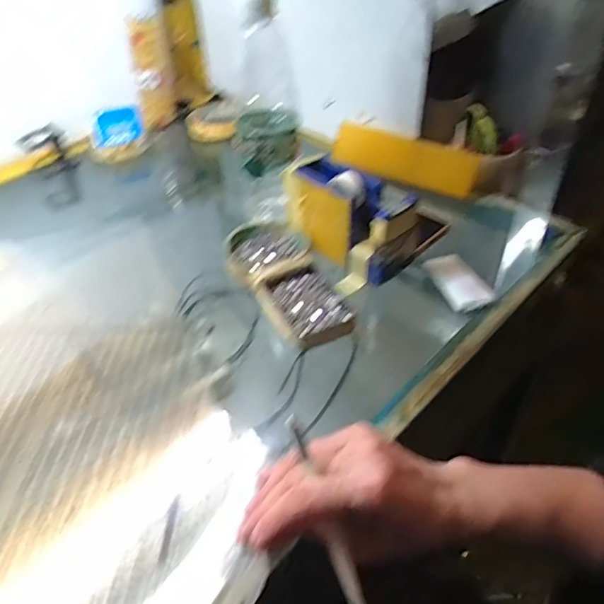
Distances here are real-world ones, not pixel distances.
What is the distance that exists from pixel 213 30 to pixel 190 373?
0.543 metres

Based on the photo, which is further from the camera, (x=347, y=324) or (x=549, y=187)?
(x=549, y=187)

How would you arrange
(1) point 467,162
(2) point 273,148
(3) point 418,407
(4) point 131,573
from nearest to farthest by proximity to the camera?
1. (4) point 131,573
2. (3) point 418,407
3. (2) point 273,148
4. (1) point 467,162

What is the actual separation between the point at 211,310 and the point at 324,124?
31.0cm

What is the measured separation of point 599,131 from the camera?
2.580 feet

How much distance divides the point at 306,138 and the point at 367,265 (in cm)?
32.6

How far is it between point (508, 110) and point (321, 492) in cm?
71.6

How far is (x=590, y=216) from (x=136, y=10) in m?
0.870

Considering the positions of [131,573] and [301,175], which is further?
[301,175]

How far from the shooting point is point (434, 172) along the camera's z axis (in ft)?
2.206

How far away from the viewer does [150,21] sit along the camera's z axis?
2.506 ft

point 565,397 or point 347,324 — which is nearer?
point 347,324

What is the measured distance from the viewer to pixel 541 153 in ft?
2.228

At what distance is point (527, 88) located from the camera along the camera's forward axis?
741mm

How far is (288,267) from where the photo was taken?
19.73 inches

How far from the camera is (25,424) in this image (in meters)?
0.395

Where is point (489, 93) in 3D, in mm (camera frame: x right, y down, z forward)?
(278, -310, 779)

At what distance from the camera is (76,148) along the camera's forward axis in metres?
0.736

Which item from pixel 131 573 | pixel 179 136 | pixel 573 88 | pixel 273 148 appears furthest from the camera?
pixel 179 136

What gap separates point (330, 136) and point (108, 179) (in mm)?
329

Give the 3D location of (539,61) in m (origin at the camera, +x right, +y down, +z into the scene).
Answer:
(0.312, -0.315, 0.687)

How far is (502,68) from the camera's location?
72.3 centimetres

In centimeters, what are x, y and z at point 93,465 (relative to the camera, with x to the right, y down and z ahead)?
(-14.5, 11.4, 36.4)
